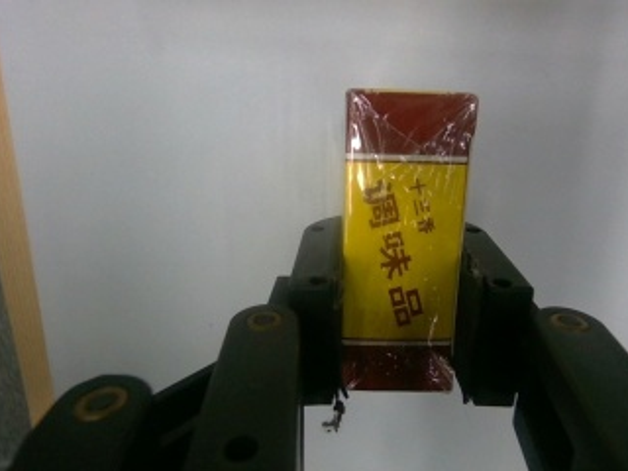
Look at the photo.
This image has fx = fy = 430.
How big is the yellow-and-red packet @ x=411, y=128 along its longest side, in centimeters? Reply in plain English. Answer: Approximately 6.2 cm.
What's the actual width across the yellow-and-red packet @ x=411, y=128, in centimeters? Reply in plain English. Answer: Around 2.4 cm, I'd say.
